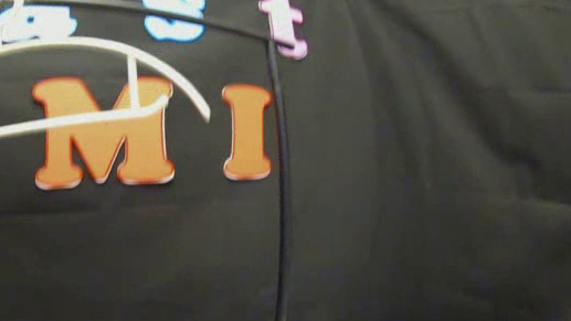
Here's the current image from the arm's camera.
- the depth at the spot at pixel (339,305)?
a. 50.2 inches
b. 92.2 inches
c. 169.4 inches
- a.
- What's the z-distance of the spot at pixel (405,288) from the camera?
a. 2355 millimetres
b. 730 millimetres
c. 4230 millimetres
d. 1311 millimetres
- d.
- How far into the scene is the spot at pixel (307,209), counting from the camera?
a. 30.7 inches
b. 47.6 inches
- b.
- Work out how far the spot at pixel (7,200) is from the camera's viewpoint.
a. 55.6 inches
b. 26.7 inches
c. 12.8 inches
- b.
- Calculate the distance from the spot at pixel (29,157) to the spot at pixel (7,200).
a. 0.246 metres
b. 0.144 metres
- b.
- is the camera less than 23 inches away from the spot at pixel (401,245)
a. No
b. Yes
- a.
